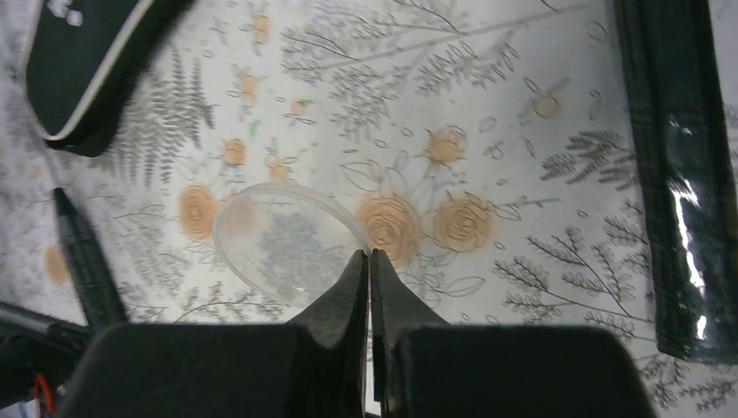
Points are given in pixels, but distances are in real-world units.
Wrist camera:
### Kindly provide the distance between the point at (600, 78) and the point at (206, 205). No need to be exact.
~24 centimetres

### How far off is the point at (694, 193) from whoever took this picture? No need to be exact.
Around 12 centimetres.

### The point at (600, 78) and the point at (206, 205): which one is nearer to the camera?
The point at (600, 78) is in front.

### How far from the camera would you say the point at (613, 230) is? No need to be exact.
Depth: 16 centimetres.

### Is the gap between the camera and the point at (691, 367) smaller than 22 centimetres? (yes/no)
yes

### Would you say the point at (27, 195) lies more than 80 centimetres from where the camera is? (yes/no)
no

